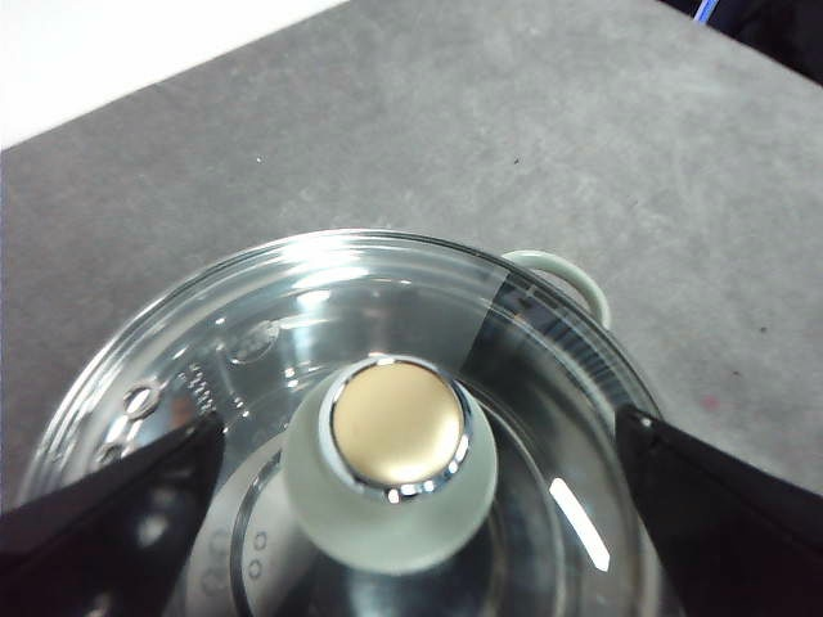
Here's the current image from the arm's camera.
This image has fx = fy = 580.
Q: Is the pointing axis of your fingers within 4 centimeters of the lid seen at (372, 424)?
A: Yes.
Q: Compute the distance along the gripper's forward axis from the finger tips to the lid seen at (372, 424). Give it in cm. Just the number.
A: 3.6
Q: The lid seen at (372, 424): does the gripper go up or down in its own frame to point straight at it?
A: down
